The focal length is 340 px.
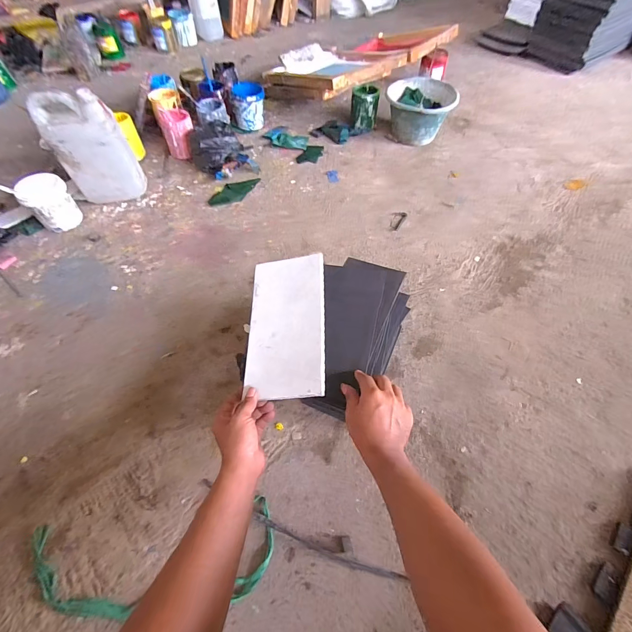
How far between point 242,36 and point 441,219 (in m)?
1.512

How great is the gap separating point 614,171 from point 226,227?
1.310 m

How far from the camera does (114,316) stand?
87.3cm

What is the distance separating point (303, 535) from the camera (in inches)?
24.03

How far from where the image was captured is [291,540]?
60.7 cm

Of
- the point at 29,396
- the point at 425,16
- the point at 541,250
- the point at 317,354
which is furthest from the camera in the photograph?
the point at 425,16

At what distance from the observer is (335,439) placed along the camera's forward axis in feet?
2.290

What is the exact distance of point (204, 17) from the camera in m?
1.608

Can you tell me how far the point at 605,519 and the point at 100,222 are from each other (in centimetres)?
140.8

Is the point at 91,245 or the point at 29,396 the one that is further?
the point at 91,245

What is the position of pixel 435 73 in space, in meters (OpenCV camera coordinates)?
(0.490, -0.996, 1.390)

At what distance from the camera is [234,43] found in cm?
173.8

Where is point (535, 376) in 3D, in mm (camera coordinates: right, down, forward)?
(494, 136, 761)

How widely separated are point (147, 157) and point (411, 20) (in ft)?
5.261

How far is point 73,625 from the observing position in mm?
545

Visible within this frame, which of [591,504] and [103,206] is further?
[103,206]

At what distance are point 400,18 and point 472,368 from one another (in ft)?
6.585

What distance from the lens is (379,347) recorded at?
2.045 ft

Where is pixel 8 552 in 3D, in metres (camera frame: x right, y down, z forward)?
(-0.546, 0.419, 0.600)

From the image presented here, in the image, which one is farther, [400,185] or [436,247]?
[400,185]

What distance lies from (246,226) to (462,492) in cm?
87.5

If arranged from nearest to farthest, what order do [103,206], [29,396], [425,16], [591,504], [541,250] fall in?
[591,504]
[29,396]
[541,250]
[103,206]
[425,16]

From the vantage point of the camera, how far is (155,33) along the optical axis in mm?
1599
